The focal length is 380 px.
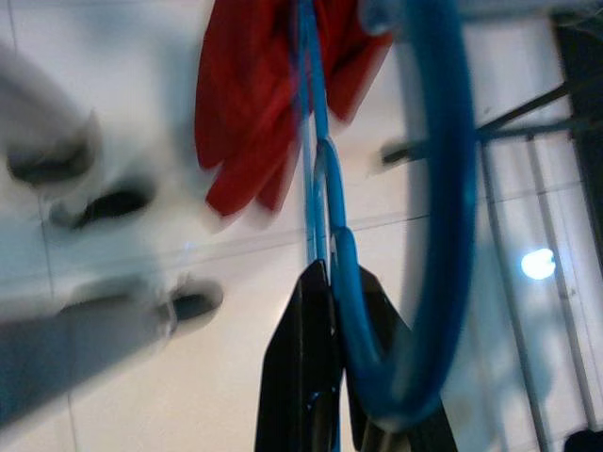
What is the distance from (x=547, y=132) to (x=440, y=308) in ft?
3.034

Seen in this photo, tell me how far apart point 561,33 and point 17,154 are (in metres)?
1.210

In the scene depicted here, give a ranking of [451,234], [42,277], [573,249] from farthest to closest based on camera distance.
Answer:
[573,249]
[42,277]
[451,234]

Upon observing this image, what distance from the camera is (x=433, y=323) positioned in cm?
6.6

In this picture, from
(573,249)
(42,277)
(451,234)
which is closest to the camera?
(451,234)

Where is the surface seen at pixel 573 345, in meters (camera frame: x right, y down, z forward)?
(0.655, 0.300, 0.909)

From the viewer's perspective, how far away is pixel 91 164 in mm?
438

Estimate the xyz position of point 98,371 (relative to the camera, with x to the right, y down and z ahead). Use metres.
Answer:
(-0.159, 0.119, 0.299)

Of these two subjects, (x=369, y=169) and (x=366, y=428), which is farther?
(x=369, y=169)

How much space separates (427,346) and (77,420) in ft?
2.777

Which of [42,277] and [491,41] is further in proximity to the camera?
[491,41]

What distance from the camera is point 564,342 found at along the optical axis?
0.912 metres

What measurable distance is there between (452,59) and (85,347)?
317 mm

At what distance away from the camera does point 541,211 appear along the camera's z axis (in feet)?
3.052

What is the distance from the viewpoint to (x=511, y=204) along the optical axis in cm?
91.8

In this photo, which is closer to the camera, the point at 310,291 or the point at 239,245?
the point at 310,291

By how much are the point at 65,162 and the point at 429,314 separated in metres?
0.447

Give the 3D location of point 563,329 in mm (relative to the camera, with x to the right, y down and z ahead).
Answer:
(636, 262, 913)

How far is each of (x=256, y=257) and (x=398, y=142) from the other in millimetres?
415

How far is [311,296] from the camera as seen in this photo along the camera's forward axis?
8.0 centimetres

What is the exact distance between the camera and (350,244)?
3.49 inches

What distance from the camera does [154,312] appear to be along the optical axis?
424 mm

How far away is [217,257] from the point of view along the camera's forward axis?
785mm
